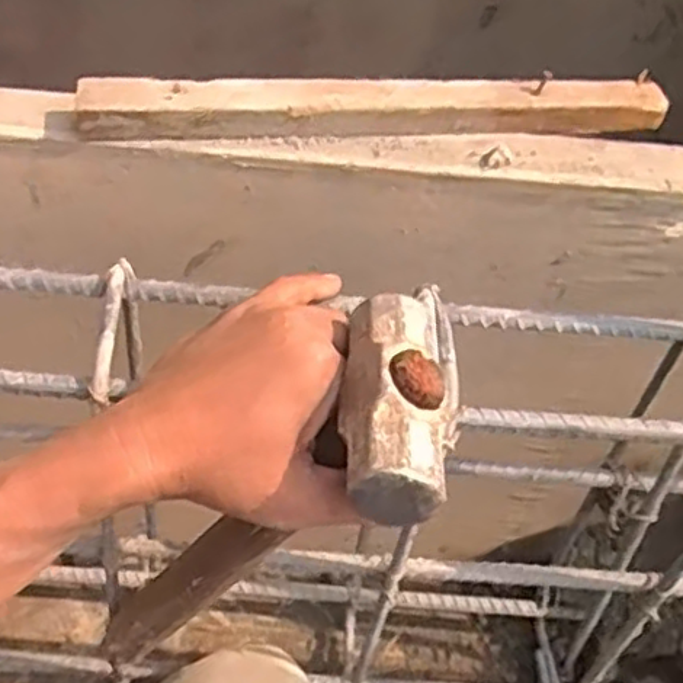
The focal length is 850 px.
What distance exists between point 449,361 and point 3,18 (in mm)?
935

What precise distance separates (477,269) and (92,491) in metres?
0.270

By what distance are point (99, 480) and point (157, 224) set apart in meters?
0.194

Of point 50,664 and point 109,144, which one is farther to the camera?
point 50,664

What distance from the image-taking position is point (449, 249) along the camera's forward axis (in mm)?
510

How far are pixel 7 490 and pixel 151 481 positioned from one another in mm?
59

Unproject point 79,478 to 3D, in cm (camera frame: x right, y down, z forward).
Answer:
(-10.9, 5.7, 35.7)

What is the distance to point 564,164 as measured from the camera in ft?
1.610

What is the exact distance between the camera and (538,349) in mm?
597

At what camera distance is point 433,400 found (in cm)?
34.5

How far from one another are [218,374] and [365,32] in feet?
2.496

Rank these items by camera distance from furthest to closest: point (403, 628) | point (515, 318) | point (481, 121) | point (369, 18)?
point (369, 18) > point (403, 628) > point (481, 121) > point (515, 318)

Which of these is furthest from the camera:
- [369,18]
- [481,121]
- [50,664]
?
[369,18]

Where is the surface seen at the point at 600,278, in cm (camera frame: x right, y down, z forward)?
(16.1, -3.9, 52.3)

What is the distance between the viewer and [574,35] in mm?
1005

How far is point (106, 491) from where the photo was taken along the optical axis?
1.174 ft

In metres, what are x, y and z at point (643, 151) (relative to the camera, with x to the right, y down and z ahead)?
(0.184, -0.116, 0.511)

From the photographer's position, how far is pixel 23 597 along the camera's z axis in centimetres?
70.3

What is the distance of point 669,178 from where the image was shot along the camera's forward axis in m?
0.484

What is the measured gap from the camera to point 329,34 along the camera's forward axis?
101.9 centimetres

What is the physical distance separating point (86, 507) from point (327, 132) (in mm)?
246

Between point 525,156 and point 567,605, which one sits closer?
point 525,156

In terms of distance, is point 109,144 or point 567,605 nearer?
point 109,144
